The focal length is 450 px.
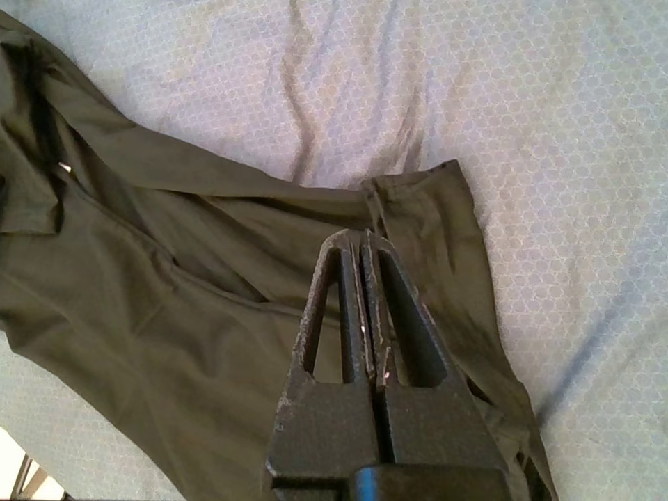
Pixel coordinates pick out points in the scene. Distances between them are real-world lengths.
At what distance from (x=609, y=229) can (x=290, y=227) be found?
0.617 feet

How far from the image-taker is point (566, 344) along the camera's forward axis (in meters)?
0.25

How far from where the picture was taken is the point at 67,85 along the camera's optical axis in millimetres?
361

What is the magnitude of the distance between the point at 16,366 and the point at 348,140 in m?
0.35

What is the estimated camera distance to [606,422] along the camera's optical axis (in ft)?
0.77

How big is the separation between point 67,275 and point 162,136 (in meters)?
0.13

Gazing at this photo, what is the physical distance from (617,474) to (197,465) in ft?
0.82

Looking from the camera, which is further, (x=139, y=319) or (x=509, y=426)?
(x=139, y=319)

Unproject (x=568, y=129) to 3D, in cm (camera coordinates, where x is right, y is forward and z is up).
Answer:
(13.7, 26.7, 7.1)

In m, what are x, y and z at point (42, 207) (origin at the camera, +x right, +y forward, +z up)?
(-0.239, 0.357, 0.035)

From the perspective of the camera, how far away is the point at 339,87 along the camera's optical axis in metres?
0.32

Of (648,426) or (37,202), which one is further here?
(37,202)

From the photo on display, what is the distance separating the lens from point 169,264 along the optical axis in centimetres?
31.8

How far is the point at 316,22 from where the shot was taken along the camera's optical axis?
0.33m

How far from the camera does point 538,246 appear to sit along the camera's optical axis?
264 millimetres

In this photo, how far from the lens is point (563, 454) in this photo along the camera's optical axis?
237mm

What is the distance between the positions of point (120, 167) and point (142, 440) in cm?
20.6

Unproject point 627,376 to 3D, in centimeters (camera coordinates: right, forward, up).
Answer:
(15.2, 23.5, -6.5)

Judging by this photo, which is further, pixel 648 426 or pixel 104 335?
pixel 104 335

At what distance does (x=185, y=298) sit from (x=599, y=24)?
0.31 meters

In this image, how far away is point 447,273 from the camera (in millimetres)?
273
